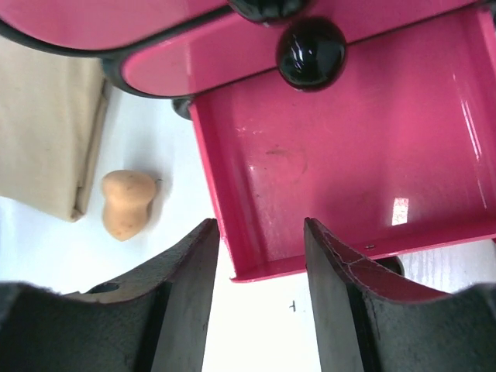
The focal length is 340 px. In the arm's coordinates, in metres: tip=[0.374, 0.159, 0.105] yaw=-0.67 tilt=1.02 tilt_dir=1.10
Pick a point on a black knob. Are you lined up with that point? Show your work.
Black knob: at (311, 54)
Spot straight below the gripper: (297, 223)
Offset right in the picture ~ 0.026 m
Offset up in the picture ~ 0.068 m
Picture right, in the arm's axes = (cos(yaw), sin(yaw)) = (cos(-0.67), sin(-0.67)) = (0.784, -0.621)
Picture up, in the arm's axes = (-sin(yaw), cos(yaw)) = (0.621, 0.784)
Move = offset right * picture right + offset up * picture up = 0.026 * (0.784, -0.621) + 0.068 * (0.621, 0.784) = (0.063, 0.037) m
Goal = tip + move = (0.374, 0.159) + (0.063, 0.037) = (0.437, 0.196) m
Distance to move = sqrt(0.063**2 + 0.037**2) = 0.073 m
Lined up (within 0.02 m)? 0.073 >= 0.02, so no
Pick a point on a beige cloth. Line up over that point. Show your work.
Beige cloth: at (21, 102)
Spot straight below the gripper: (297, 223)
Offset right in the picture ~ -0.245 m
Offset up in the picture ~ 0.105 m
Picture right, in the arm's axes = (cos(yaw), sin(yaw)) = (cos(-0.67), sin(-0.67)) = (0.784, -0.621)
Picture up, in the arm's axes = (-sin(yaw), cos(yaw)) = (0.621, 0.784)
Move = offset right * picture right + offset up * picture up = -0.245 * (0.784, -0.621) + 0.105 * (0.621, 0.784) = (-0.127, 0.234) m
Goal = tip + move = (0.374, 0.159) + (-0.127, 0.234) = (0.247, 0.393) m
Distance to move = sqrt((-0.127)**2 + 0.234**2) = 0.266 m
Lined up already (within 0.02 m)? 0.266 >= 0.02, so no
